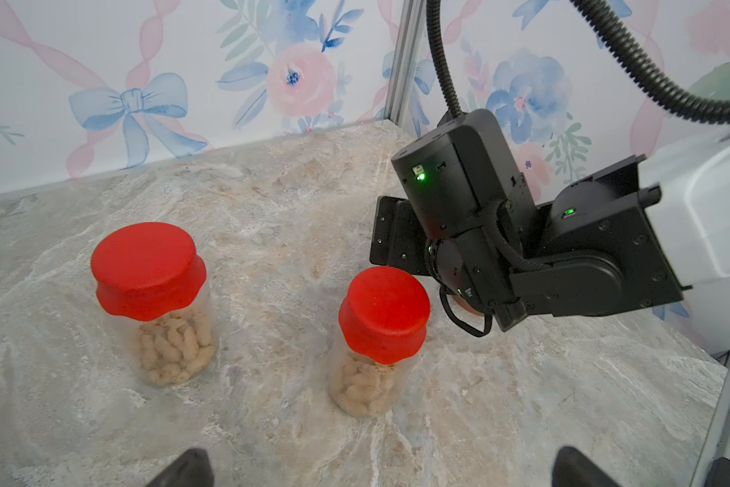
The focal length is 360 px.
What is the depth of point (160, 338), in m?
0.27
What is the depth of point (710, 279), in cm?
17.3
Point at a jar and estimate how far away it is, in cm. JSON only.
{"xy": [151, 275], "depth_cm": 24.2}
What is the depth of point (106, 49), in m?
0.45
